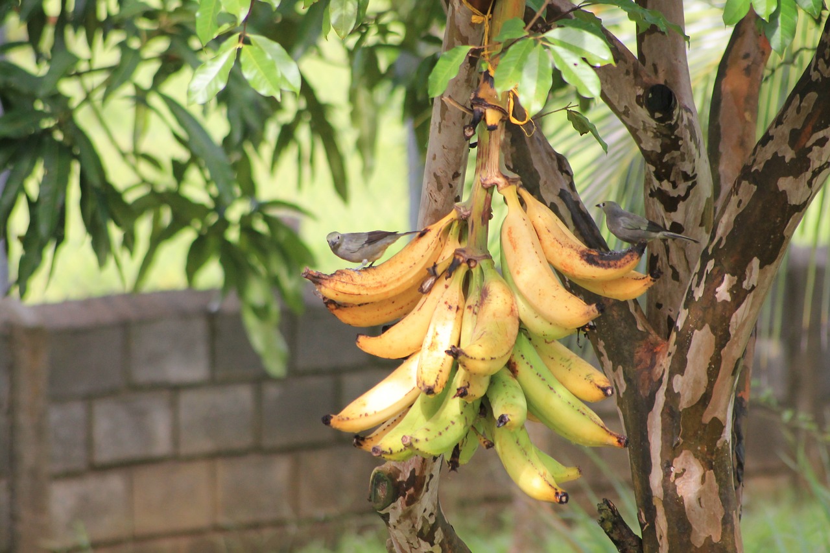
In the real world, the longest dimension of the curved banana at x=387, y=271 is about 0.2 m.
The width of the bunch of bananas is 0.5 m.
